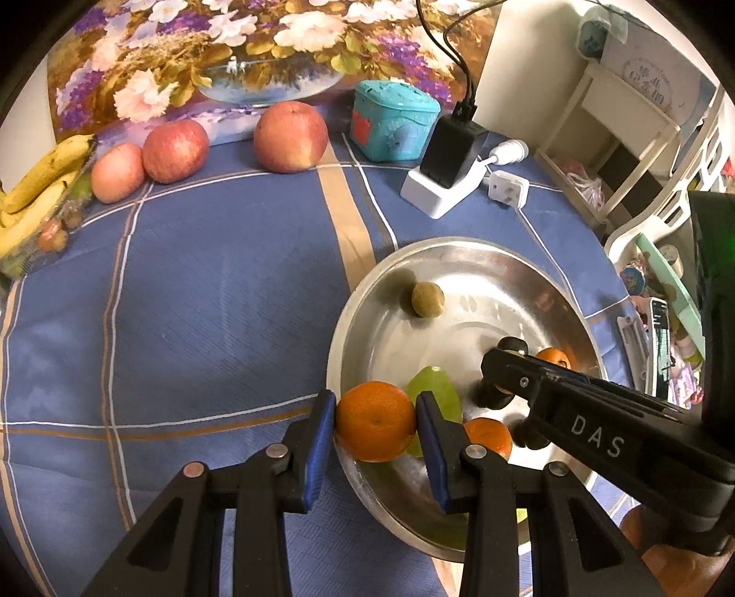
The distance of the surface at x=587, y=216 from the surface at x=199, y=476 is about 597 millimeters.
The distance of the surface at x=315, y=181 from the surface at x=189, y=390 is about 213 millimeters.
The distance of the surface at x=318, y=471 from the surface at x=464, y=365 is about 145 millimeters.
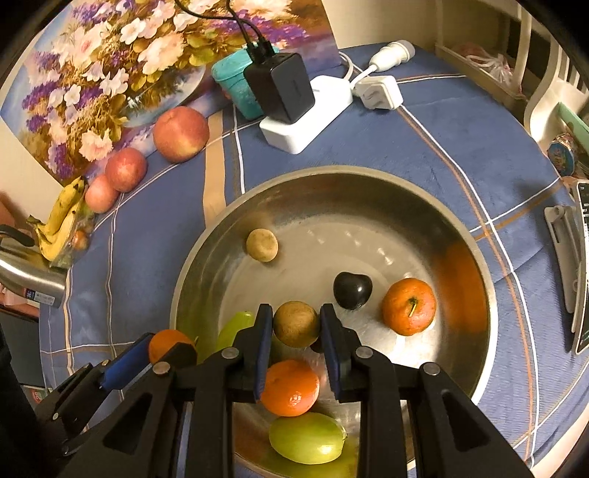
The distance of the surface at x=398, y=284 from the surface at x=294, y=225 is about 94 millimeters.
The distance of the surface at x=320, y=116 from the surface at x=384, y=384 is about 232 millimeters.
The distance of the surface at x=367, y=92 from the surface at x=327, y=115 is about 53 millimeters.
